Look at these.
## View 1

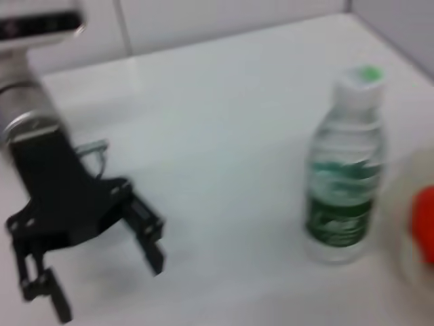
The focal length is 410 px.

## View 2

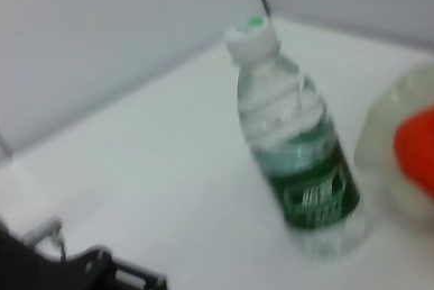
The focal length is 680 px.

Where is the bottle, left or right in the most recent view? right
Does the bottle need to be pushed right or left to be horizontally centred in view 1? left
